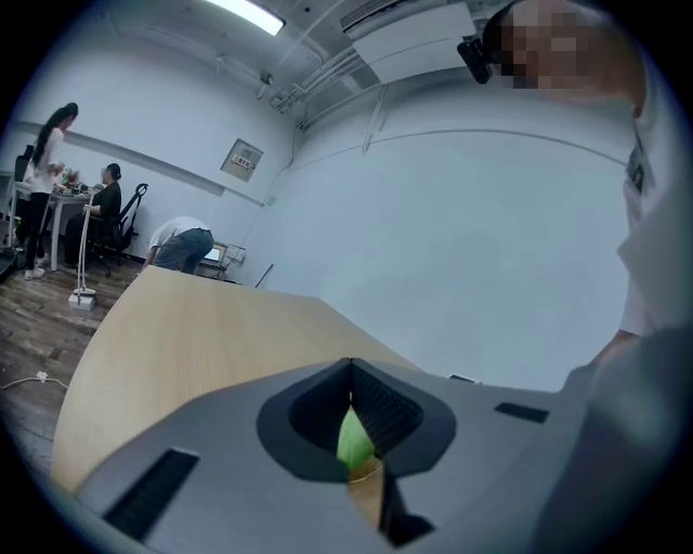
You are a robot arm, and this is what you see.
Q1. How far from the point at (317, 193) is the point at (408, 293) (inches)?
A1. About 52.2 in, straight-line.

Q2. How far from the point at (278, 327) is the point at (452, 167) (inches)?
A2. About 46.3 in, straight-line.

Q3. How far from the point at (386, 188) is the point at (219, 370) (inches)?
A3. About 47.0 in, straight-line.

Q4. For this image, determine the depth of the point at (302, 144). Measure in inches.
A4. Estimated at 90.3 in.

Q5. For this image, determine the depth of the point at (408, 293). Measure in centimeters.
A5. 76.9 cm.

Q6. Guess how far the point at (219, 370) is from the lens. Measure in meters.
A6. About 0.267 m from the camera.

